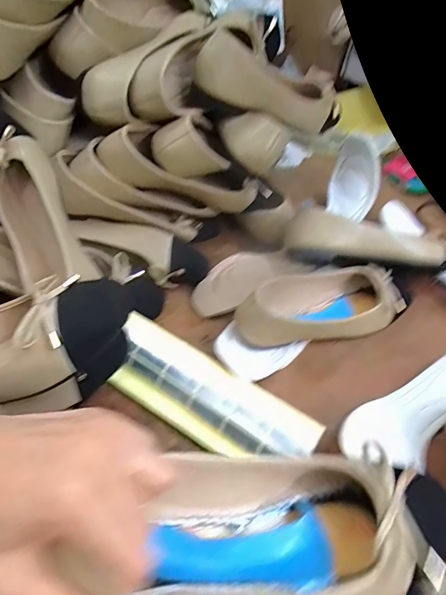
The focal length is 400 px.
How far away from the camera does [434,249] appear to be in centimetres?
49.5

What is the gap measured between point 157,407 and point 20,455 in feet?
0.807

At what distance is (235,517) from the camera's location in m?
0.255

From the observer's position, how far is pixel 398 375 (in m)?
0.459

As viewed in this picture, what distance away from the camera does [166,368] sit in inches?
16.70

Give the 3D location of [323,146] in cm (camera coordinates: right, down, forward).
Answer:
(20.4, -30.5, 80.9)

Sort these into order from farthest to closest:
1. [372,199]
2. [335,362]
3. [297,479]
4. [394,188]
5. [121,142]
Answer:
[394,188], [372,199], [335,362], [121,142], [297,479]

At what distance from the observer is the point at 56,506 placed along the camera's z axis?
0.162 meters

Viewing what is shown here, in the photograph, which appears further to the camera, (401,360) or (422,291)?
(422,291)

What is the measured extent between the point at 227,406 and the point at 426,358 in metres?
0.250

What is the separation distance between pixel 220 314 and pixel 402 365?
223mm

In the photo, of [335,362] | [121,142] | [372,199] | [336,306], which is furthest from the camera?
[372,199]

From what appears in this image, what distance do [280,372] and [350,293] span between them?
156 millimetres

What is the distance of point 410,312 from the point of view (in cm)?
51.3

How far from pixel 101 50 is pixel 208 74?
0.129 m

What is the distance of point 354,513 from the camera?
269mm

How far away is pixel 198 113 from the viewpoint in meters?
0.466

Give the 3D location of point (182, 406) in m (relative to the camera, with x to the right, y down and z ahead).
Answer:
(-0.042, 0.113, 0.413)

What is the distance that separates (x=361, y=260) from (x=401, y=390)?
166 millimetres

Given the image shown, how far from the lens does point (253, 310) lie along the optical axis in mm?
425

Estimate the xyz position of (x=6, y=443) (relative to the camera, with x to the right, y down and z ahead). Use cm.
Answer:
(-10.2, 6.9, 18.8)

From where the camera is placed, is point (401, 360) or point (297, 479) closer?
point (297, 479)

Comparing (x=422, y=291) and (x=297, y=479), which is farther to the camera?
(x=422, y=291)
